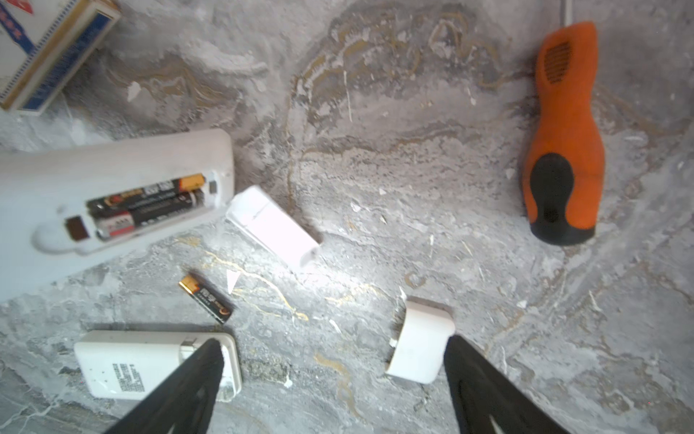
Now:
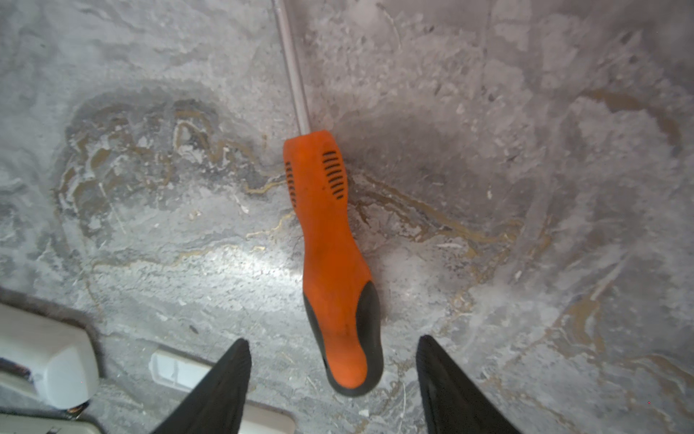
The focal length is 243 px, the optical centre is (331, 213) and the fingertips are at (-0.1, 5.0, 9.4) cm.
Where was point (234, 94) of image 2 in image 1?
[496, 2]
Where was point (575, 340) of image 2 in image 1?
out of view
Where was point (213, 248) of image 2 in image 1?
[432, 136]
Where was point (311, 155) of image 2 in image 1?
[591, 34]
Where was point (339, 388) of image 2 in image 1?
[567, 230]
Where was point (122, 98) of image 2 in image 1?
out of view
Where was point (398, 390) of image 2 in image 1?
[559, 278]
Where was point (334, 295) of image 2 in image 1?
[592, 144]
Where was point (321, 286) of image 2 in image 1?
[580, 138]
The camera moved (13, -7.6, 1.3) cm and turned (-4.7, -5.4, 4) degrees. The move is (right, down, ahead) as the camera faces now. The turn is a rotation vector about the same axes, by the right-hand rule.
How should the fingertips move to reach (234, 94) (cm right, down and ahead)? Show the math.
Same point in image 1: (496, 2)
Lens distortion: small
Without the rotation = (496, 2) rotated by (4.7, 5.4, -4) degrees = (530, -68)
Disparity in x = 530 - 234 = 296 px
Pixels from centre = 530 - 331 = 199 px
Depth = (focal length · move right - pixels from centre · move ahead) / disparity = (243 · 13 - 199 · 1.3) / 296 = (3159 - 258.7) / 296 = 2900.3 / 296 = 9.8 cm
Right of the camera ≈ -3.9 cm
Down from the camera ≈ -4.5 cm
From the fingertips = (right, down, depth) - fingertips = (-3.9, -4.5, 9.8) - (-0.1, 5.0, 9.4) = (-3.8, -9.5, 0.4) cm
Would closing now pinch that exact spot? no
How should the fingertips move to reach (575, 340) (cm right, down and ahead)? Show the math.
Same point in image 1: out of view, so can't triangulate
Estimated depth ≈ 10.9 cm
Right of the camera ≈ 11.0 cm
Down from the camera ≈ 5.3 cm
From the fingertips = (right, down, depth) - fingertips = (11.0, 5.3, 10.9) - (-0.1, 5.0, 9.4) = (11.1, 0.3, 1.5) cm
Would closing now pinch that exact spot? no
